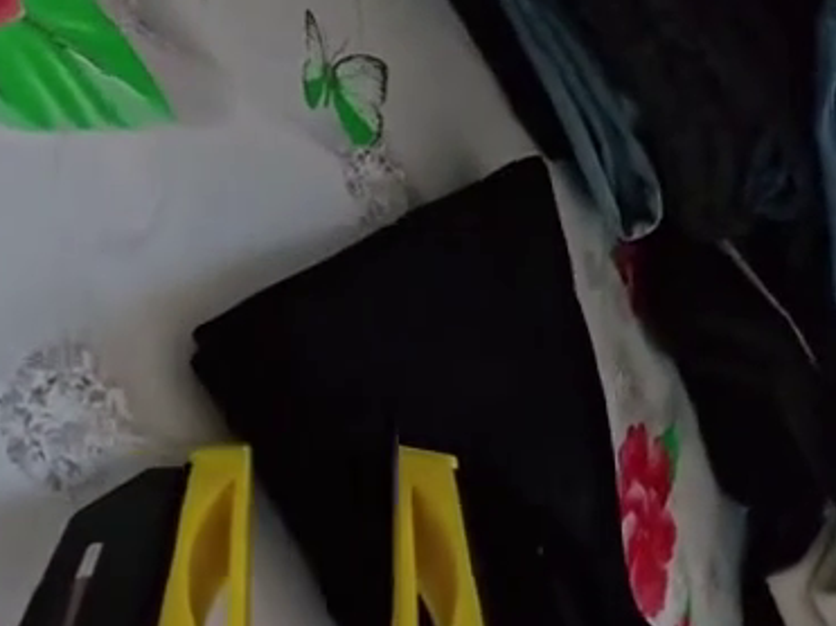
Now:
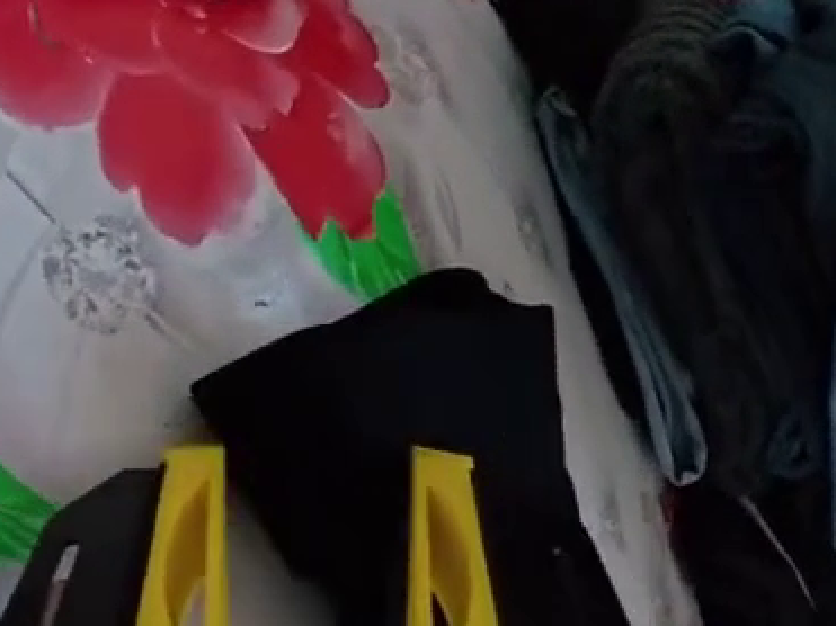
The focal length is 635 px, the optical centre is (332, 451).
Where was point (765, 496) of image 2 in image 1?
[748, 241]
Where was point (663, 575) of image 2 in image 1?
[626, 346]
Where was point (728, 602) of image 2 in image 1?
[711, 370]
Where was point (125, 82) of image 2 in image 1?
out of view
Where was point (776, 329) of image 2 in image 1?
[734, 27]
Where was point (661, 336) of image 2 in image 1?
[580, 49]
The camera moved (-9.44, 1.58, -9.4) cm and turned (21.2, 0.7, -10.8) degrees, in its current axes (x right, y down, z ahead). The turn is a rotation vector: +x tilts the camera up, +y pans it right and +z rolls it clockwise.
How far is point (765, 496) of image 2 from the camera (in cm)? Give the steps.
Match in image 1: (748, 241)
Lens distortion: too large to triangulate
Depth by eye ≈ 54.3 cm
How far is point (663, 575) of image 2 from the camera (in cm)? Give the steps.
Match in image 1: (626, 346)
Lens distortion: too large to triangulate
Depth by eye ≈ 52.2 cm
